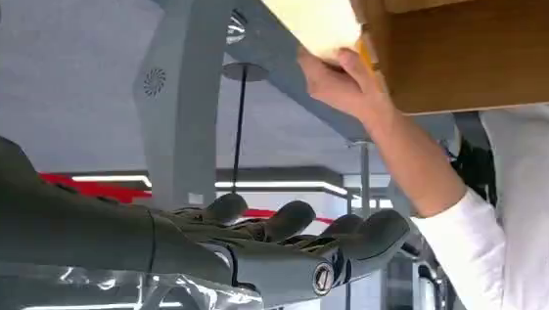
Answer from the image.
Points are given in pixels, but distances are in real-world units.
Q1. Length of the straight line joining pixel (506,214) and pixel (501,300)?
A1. Around 15.1 cm, point to point.

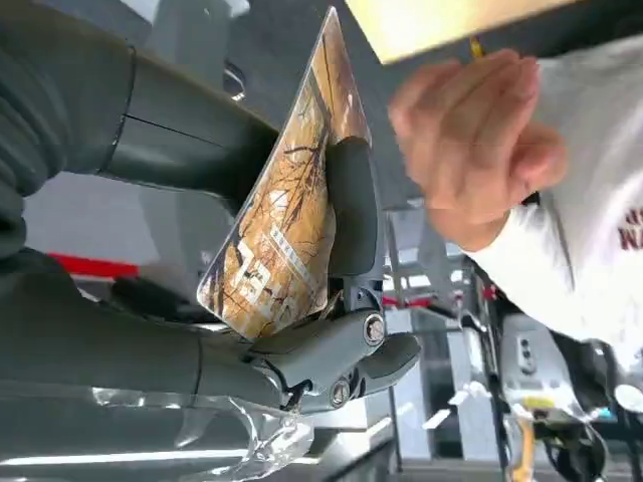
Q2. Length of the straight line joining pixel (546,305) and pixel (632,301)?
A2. Around 11.5 cm, point to point.

